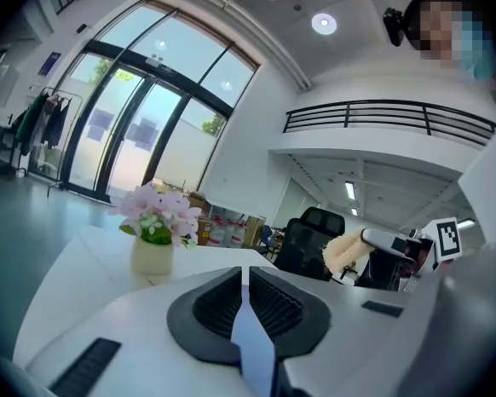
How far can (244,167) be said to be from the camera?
274.6cm

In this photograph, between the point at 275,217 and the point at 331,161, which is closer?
the point at 331,161

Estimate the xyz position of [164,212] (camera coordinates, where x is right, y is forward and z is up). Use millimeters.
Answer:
(-150, 208, -23)

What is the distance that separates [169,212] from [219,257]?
0.969 feet

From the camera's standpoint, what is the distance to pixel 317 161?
3.043m

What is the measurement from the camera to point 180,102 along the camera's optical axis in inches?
75.48

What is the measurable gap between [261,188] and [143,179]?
8.277ft

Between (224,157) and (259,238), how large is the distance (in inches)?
70.61

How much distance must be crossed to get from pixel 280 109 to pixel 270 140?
93.8 cm

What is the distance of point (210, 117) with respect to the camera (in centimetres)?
234.4

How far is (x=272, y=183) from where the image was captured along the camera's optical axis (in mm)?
3355

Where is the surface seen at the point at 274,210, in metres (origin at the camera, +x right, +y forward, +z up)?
(0.742, 3.616, -0.351)

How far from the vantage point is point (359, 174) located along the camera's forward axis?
219.4cm

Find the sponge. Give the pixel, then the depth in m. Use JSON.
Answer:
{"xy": [344, 252], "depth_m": 0.173}

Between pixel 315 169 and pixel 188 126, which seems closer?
pixel 188 126

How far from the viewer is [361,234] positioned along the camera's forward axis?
17.4cm

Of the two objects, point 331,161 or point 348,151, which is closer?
point 348,151

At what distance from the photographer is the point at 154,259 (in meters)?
0.214
